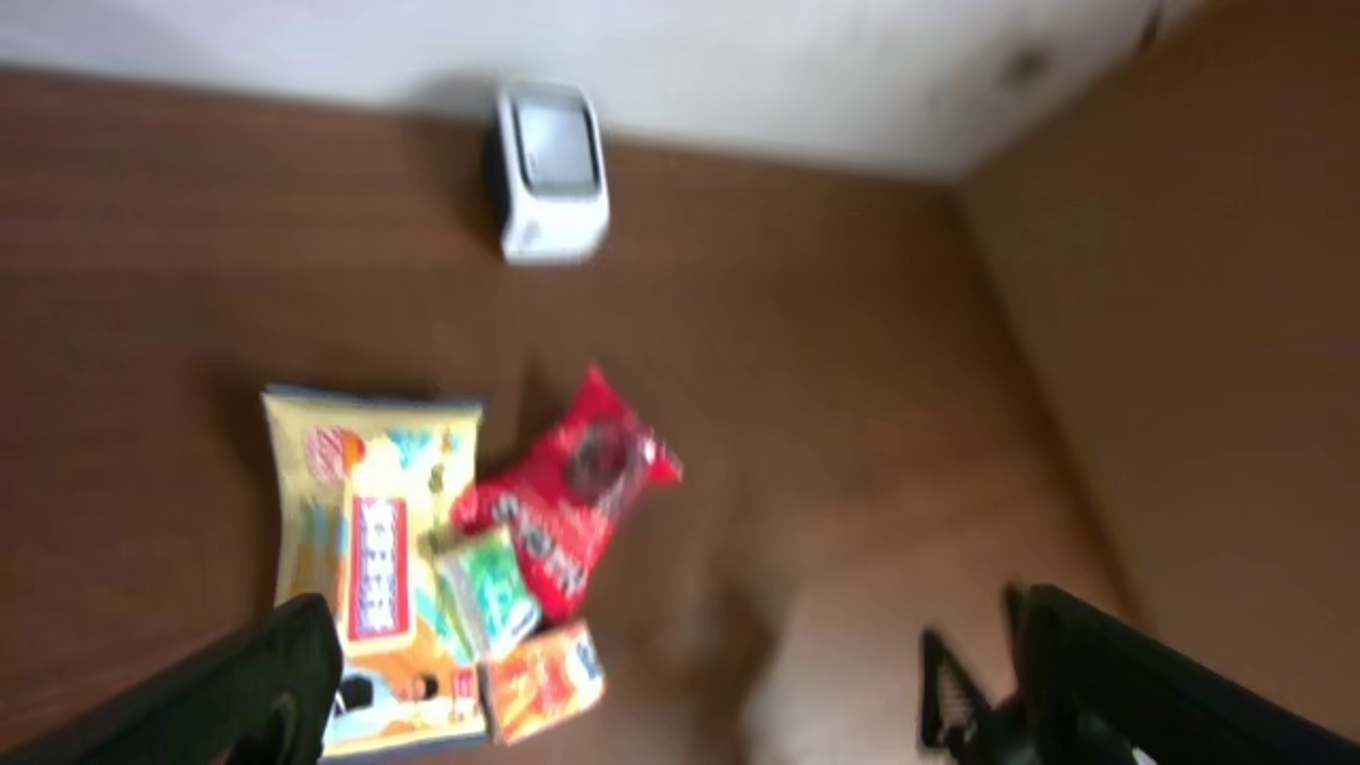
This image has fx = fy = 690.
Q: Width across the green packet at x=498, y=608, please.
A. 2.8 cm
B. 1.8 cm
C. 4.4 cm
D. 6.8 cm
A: C
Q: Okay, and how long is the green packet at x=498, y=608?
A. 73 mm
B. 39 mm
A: A
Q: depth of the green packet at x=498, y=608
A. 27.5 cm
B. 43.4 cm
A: B
